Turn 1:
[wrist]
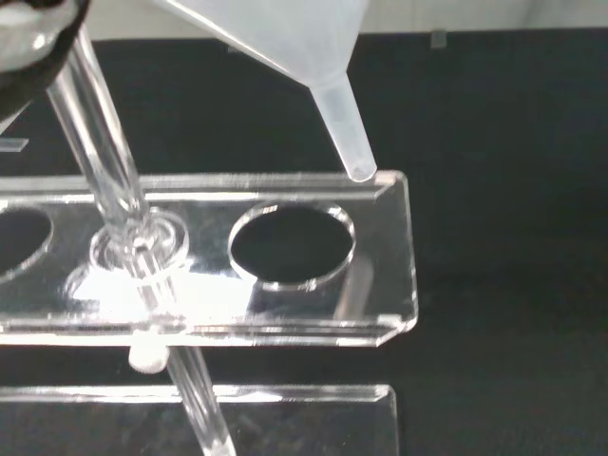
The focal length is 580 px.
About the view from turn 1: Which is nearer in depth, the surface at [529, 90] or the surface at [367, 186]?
The surface at [367, 186].

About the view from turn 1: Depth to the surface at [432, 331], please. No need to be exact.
39 cm.

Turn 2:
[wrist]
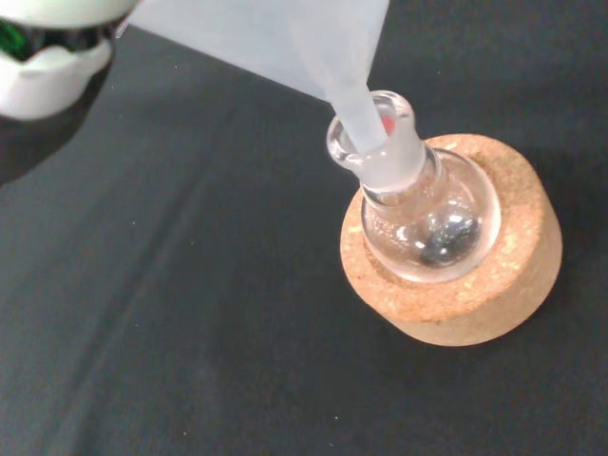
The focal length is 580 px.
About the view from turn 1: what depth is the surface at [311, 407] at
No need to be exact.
36 cm.

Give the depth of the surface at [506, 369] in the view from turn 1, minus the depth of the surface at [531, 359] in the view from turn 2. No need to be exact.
16 cm.

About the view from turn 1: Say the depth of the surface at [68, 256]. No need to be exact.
21 cm.

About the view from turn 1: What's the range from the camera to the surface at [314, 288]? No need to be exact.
19 cm.

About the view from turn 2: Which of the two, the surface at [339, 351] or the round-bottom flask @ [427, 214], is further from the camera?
The surface at [339, 351].

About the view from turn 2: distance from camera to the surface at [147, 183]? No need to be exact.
38 cm.

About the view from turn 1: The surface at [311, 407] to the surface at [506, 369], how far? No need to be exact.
13 cm.

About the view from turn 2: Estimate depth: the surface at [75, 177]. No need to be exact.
43 cm.

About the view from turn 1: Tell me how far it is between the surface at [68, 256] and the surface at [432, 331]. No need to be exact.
26 cm.

